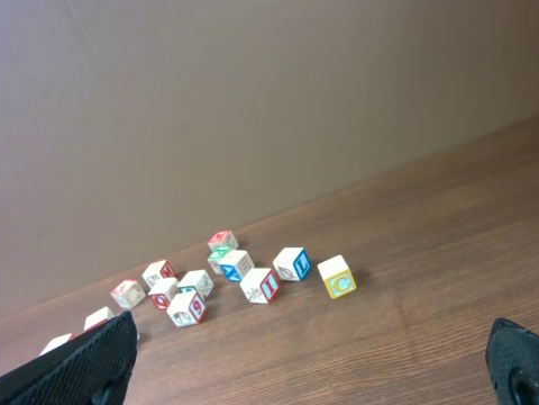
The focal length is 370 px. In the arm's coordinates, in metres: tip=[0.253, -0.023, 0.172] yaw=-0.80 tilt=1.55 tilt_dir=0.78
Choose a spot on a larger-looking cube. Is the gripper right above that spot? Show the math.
Larger-looking cube: at (334, 270)
Spot straight below the gripper: below the picture
Gap right in the picture: about -0.035 m
Gap up in the picture: about 0.247 m
Picture right, in the arm's axes = (cos(yaw), sin(yaw)) = (cos(-0.80), sin(-0.80)) = (0.697, -0.717)
Picture up, in the arm's axes = (-sin(yaw), cos(yaw)) = (0.717, 0.697)
Move = gap right * picture right + gap up * picture up = -0.035 * (0.697, -0.717) + 0.247 * (0.717, 0.697) = (0.153, 0.197) m
Target = tip + move = (0.253, -0.023) + (0.153, 0.197) = (0.406, 0.174) m
Distance to move = sqrt(0.153^2 + 0.197^2) = 0.249 m
Lined up (within 0.02 m)? 0.249 >= 0.02, so no
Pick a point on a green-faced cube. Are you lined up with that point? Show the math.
Green-faced cube: at (197, 281)
Spot straight below the gripper: below the picture
Gap right in the picture: about -0.222 m
Gap up in the picture: about 0.312 m
Picture right, in the arm's axes = (cos(yaw), sin(yaw)) = (cos(-0.80), sin(-0.80)) = (0.697, -0.717)
Picture up, in the arm's axes = (-sin(yaw), cos(yaw)) = (0.717, 0.697)
Move = gap right * picture right + gap up * picture up = -0.222 * (0.697, -0.717) + 0.312 * (0.717, 0.697) = (0.069, 0.377) m
Target = tip + move = (0.253, -0.023) + (0.069, 0.377) = (0.322, 0.354) m
Distance to move = sqrt(0.069^2 + 0.377^2) = 0.383 m
Lined up (within 0.02 m)? 0.383 >= 0.02, so no
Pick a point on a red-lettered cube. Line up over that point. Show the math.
Red-lettered cube: at (164, 290)
Spot straight below the gripper: below the picture
Gap right in the picture: about -0.273 m
Gap up in the picture: about 0.315 m
Picture right, in the arm's axes = (cos(yaw), sin(yaw)) = (cos(-0.80), sin(-0.80)) = (0.697, -0.717)
Picture up, in the arm's axes = (-sin(yaw), cos(yaw)) = (0.717, 0.697)
Move = gap right * picture right + gap up * picture up = -0.273 * (0.697, -0.717) + 0.315 * (0.717, 0.697) = (0.036, 0.415) m
Target = tip + move = (0.253, -0.023) + (0.036, 0.415) = (0.289, 0.392) m
Distance to move = sqrt(0.036^2 + 0.415^2) = 0.417 m
Lined up already (within 0.02 m)? 0.417 >= 0.02, so no
